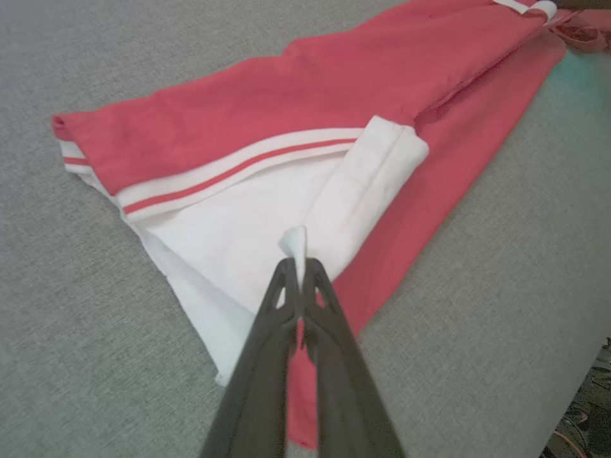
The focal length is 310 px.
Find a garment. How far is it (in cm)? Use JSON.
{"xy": [286, 142], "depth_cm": 17.8}
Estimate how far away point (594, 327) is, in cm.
22.8
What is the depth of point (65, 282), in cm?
14.7
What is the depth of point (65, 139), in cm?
16.6
